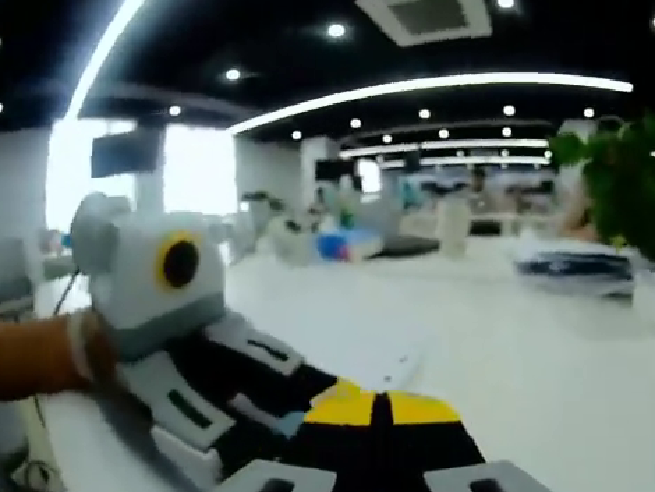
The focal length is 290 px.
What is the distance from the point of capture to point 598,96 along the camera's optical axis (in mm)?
2696

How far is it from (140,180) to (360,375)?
4.80 m

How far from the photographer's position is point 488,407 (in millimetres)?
142

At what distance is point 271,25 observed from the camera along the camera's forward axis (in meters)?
2.44

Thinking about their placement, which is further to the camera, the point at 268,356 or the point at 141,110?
the point at 141,110

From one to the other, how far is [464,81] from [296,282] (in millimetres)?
3869

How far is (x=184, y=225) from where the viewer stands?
129 millimetres

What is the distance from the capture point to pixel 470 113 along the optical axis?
14.880ft

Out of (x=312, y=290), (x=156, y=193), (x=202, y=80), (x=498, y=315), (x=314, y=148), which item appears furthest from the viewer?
(x=314, y=148)

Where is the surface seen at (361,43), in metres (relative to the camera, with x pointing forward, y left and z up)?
(2.817, -0.290, 2.327)

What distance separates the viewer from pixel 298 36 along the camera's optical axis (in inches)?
105.47

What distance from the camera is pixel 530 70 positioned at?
2648 millimetres

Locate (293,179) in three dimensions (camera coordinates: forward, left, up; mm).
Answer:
(6100, 737, 1398)

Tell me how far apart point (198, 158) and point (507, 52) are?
4.87 metres

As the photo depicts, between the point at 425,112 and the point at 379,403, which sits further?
the point at 425,112

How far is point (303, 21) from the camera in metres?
2.39

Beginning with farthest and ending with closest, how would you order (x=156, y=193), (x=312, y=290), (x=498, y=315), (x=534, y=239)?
(x=156, y=193)
(x=534, y=239)
(x=312, y=290)
(x=498, y=315)

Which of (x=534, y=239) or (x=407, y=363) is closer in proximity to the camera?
(x=407, y=363)

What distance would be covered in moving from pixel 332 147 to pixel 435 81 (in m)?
2.67

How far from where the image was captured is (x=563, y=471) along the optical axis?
2.93 inches

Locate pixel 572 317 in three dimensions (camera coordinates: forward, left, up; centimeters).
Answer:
(23.6, -26.5, -7.8)

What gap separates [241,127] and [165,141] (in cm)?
147.6

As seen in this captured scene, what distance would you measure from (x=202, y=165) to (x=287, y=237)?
4746 millimetres
